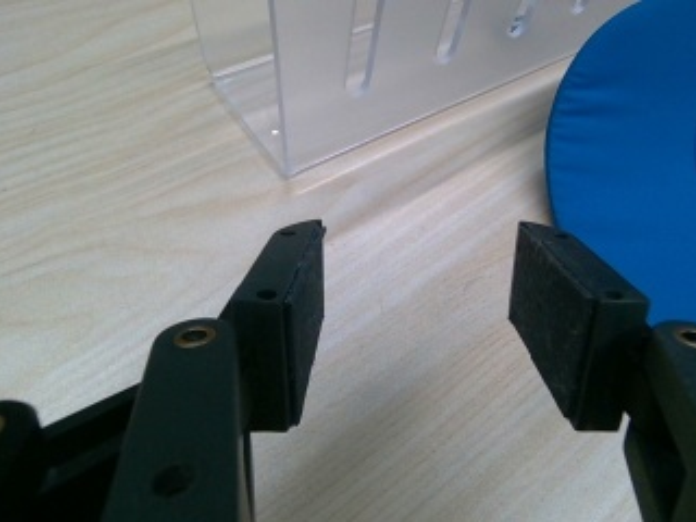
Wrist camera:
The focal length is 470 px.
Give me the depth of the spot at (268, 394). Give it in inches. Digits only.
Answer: 3.2
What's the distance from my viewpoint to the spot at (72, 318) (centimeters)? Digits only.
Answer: 14.6
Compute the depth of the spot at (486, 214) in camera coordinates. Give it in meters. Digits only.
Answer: 0.173
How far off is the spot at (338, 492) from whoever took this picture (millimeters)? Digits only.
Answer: 122
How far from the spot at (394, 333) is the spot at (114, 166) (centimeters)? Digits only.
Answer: 11.8
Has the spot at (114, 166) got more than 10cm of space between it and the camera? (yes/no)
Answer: yes
